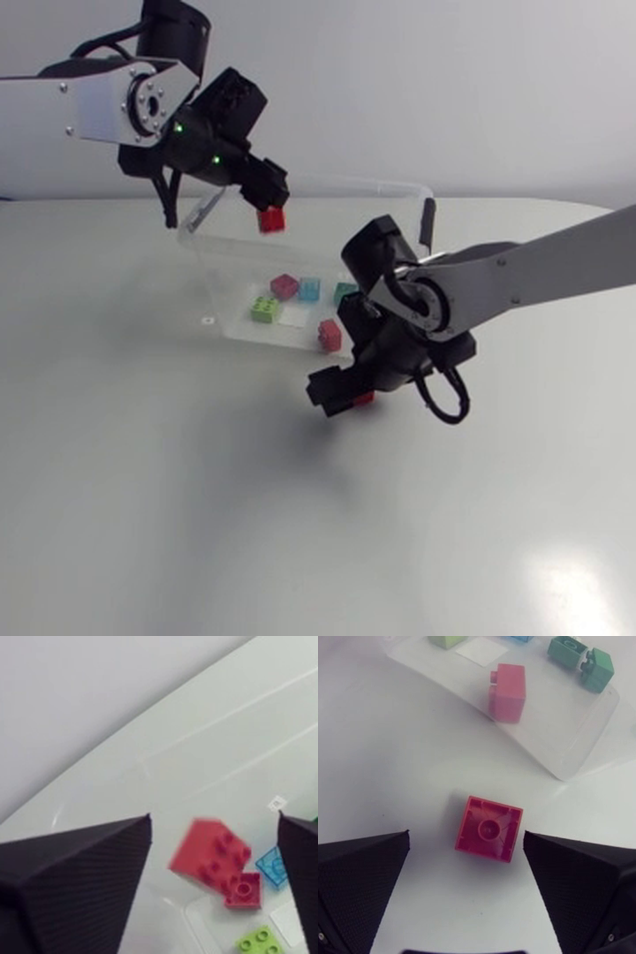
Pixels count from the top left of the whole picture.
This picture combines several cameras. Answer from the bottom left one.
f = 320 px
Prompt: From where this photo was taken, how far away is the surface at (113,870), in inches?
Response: 3.2

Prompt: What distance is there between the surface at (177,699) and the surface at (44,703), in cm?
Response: 20.5

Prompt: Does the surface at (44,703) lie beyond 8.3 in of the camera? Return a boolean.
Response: true

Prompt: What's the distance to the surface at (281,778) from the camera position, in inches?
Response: 13.3

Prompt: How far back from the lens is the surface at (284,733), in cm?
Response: 37.0

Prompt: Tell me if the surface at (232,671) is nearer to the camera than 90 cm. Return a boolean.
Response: true

